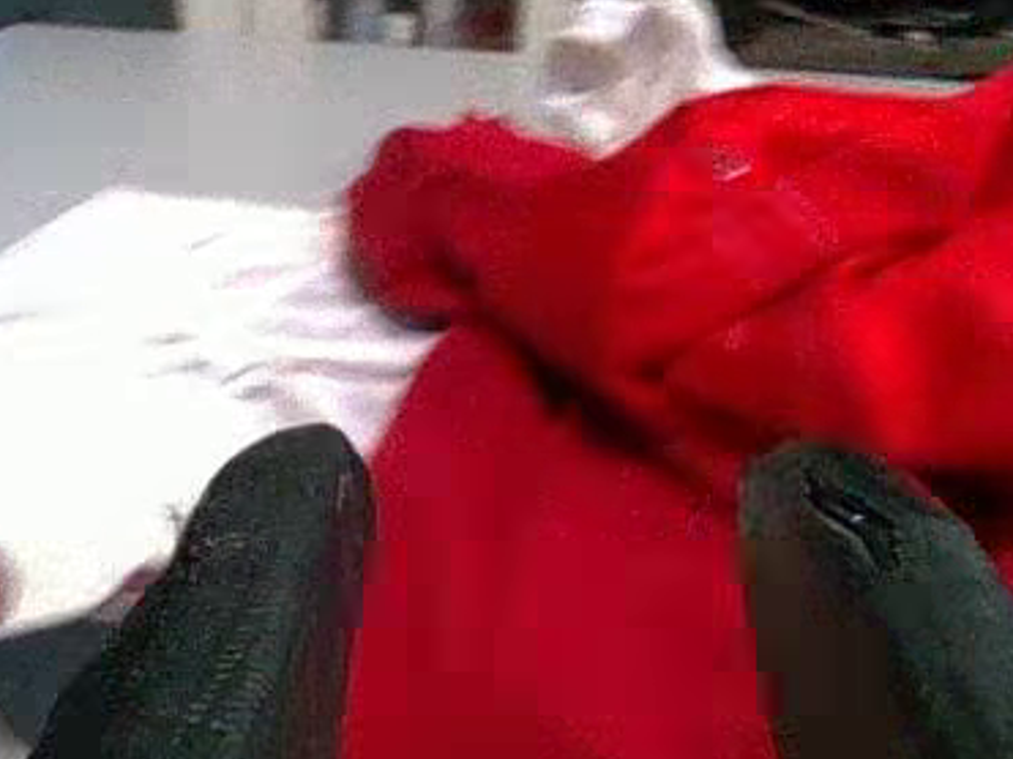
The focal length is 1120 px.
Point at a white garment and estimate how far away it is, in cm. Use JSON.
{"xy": [634, 53], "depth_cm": 44.6}
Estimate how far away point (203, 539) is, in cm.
7.7
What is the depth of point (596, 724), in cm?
19.2
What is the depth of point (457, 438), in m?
0.28
